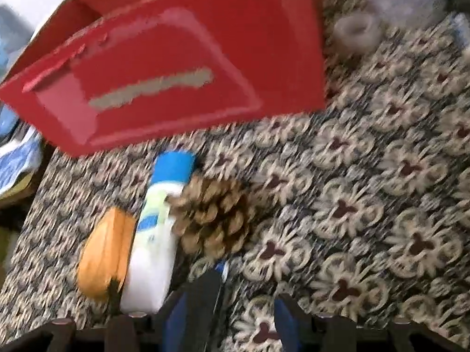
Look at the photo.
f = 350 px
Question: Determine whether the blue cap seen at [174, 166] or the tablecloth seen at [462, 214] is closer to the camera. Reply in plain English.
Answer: Of the blue cap seen at [174, 166] and the tablecloth seen at [462, 214], the one in front from the camera's view is the tablecloth.

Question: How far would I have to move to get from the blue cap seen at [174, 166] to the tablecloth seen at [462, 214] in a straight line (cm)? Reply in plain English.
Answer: The blue cap seen at [174, 166] and the tablecloth seen at [462, 214] are 19.5 cm apart.

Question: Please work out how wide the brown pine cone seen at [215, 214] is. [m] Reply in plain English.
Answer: The real-world width of the brown pine cone seen at [215, 214] is close to 0.049 m.

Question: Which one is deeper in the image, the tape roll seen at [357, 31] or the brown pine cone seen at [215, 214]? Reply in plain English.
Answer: Comparing how far the brown pine cone seen at [215, 214] and the tape roll seen at [357, 31] are from the camera, the farther is the tape roll.

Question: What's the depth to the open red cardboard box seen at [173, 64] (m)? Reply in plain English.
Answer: The open red cardboard box seen at [173, 64] sits 0.223 m from the camera.

